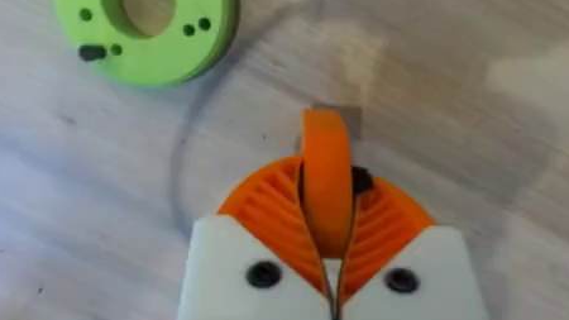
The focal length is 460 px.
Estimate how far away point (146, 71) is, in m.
0.239
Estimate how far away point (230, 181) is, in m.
0.277
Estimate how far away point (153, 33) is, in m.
0.250
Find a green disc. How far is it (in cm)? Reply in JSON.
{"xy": [161, 60], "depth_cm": 23.7}
